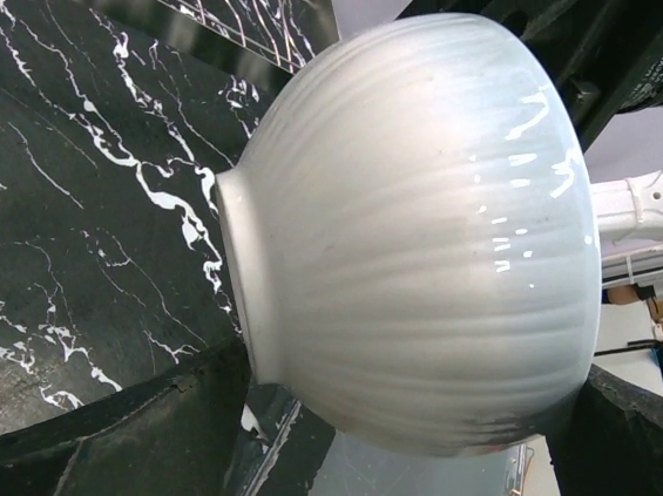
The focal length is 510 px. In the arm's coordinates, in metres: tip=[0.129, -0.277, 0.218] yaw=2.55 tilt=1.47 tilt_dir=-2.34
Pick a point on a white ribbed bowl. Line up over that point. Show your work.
White ribbed bowl: pixel (411, 237)
Spot straight below the gripper: (14, 424)
Gap right in the picture ≈ -0.053 m (measured in the arm's xy plane; from this camera angle, the point appears right of the landing spot)
Gap up in the picture ≈ -0.004 m
Picture right, in the arm's axes = (cos(yaw), sin(yaw)) = (cos(2.55), sin(2.55)) = (-0.830, 0.558)
Picture up, in the arm's axes = (-sin(yaw), cos(yaw)) = (-0.558, -0.830)
Move = gap right × picture right + gap up × picture up = -0.053 × (-0.830, 0.558) + (-0.004) × (-0.558, -0.830) = (0.046, -0.026) m
New position = tip + move = (0.129, -0.277) + (0.046, -0.026) = (0.175, -0.303) m
Length of the move = √(0.046² + (-0.026)²) = 0.053 m
Already lined up (within 0.02 m)? 0.053 ≥ 0.02, so no
